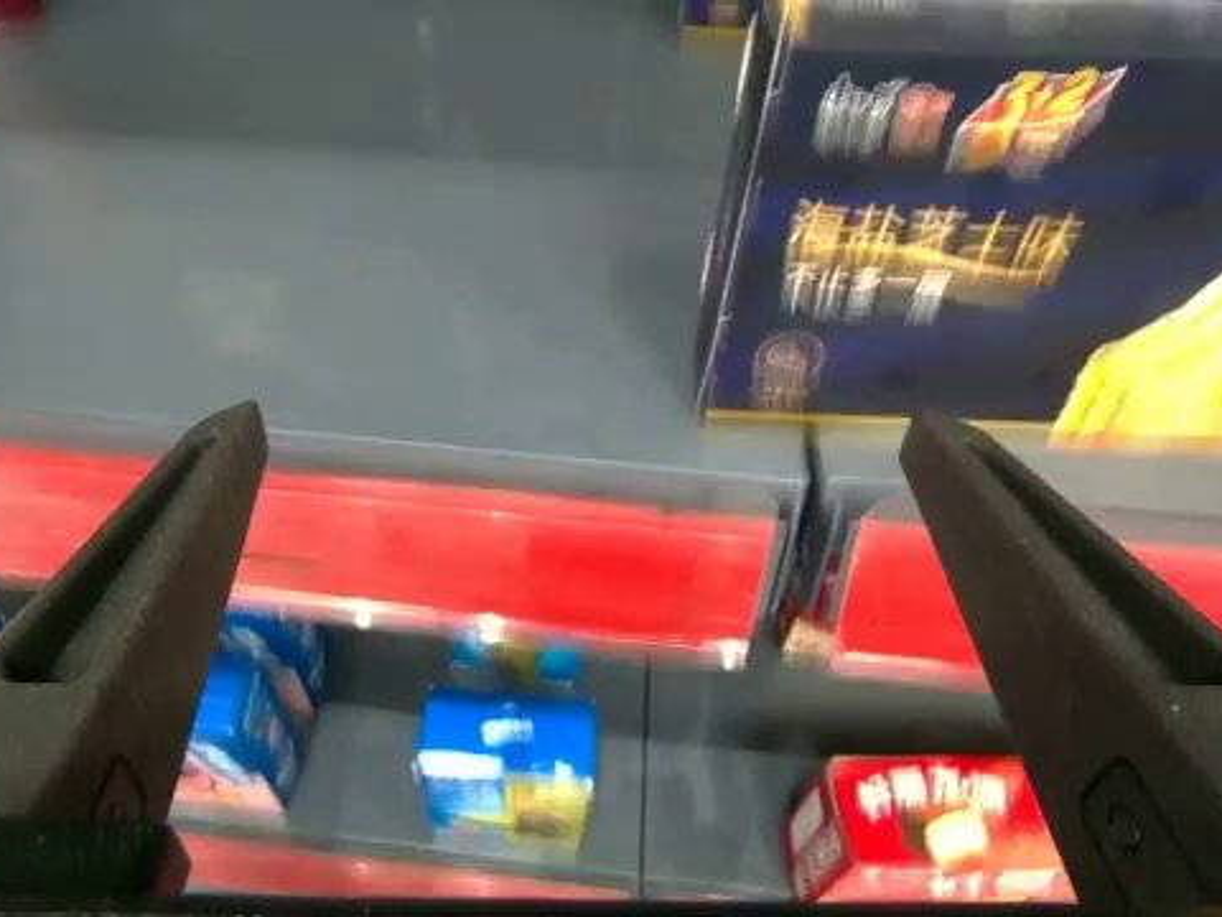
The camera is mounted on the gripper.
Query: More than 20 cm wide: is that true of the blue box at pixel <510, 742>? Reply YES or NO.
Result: NO
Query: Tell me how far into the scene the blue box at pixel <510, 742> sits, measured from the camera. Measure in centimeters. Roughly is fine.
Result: 43
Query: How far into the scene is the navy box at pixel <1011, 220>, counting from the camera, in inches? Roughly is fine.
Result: 7
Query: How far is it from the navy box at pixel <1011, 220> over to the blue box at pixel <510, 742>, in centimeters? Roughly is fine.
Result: 35
